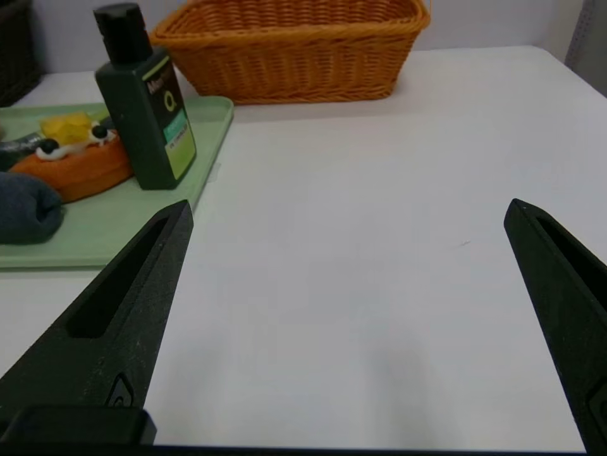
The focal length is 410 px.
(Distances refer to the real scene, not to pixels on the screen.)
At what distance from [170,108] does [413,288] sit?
23.0cm

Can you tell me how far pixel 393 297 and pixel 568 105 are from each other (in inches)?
13.00

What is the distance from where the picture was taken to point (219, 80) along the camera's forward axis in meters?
0.452

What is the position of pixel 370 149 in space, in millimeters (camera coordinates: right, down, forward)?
(63, -72, 380)

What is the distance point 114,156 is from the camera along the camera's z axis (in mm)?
348

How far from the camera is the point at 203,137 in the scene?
419mm

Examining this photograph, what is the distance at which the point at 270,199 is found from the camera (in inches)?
13.08

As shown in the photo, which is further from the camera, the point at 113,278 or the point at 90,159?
the point at 90,159

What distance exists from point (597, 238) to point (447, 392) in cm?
16.2

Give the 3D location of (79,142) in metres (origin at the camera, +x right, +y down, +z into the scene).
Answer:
(-0.182, -0.070, 0.336)

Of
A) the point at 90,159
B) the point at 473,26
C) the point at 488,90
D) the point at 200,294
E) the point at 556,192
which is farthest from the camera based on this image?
the point at 473,26

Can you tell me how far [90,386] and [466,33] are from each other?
2.113ft

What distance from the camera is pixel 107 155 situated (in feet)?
1.132

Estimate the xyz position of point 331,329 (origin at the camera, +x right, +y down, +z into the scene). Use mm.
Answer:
(16, 57, 232)

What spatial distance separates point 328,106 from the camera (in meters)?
0.459

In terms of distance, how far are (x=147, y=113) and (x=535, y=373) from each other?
297 millimetres

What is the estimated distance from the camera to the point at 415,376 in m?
0.206

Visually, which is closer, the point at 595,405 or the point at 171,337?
the point at 595,405

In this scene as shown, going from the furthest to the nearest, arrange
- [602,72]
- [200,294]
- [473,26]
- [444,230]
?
[602,72]
[473,26]
[444,230]
[200,294]

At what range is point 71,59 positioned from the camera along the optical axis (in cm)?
62.2

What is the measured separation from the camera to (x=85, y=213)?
336 millimetres

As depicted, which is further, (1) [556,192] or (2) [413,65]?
(2) [413,65]

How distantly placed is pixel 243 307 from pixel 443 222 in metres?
0.153
